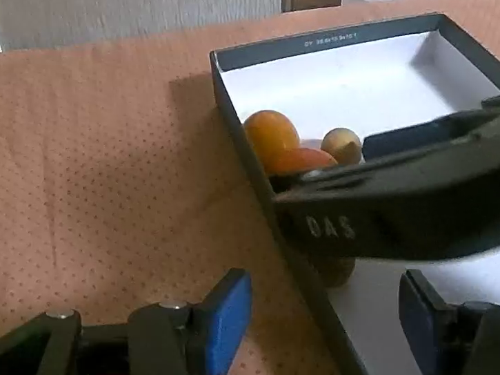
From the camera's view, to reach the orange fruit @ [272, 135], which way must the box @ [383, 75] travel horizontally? left
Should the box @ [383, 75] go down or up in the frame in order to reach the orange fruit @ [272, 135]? down
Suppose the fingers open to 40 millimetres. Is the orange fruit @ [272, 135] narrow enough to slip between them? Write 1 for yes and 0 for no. 1
